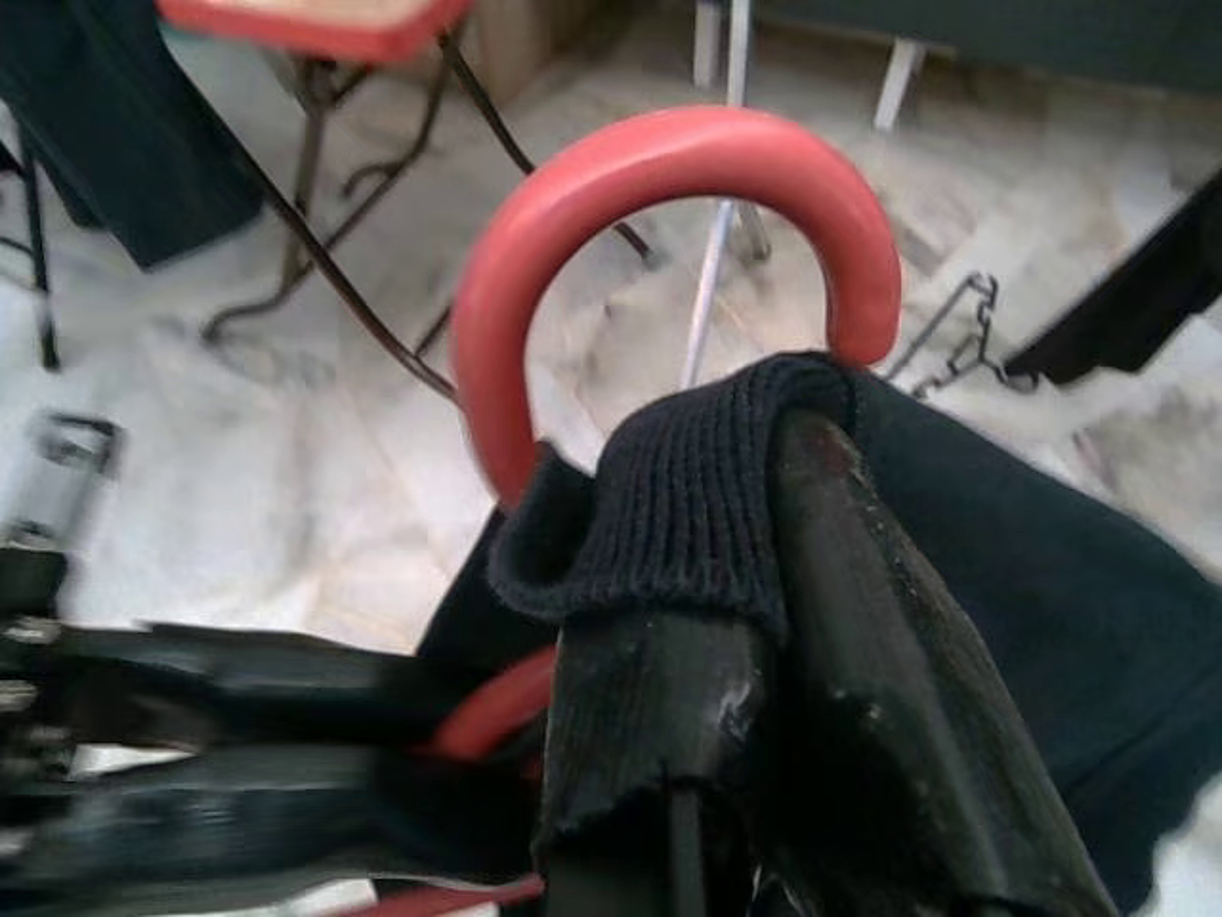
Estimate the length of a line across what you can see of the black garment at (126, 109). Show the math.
Actual size ≈ 11.2 cm
Endpoints: (40, 158), (185, 77)
Size in the image = √((185 − 40)² + (158 − 77)²) = 166 px
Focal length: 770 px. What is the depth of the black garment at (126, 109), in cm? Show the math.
Depth = focal length × actual size ÷ size in the image = 770 × 11.2 ÷ 166 = 52.0 cm
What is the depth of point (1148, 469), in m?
1.04
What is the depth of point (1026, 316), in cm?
122.1
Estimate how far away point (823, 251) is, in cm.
8.8
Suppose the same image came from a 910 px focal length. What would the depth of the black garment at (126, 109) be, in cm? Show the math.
Depth = focal length × actual size ÷ size in the image = 910 × 11.2 ÷ 166 = 61.4 cm
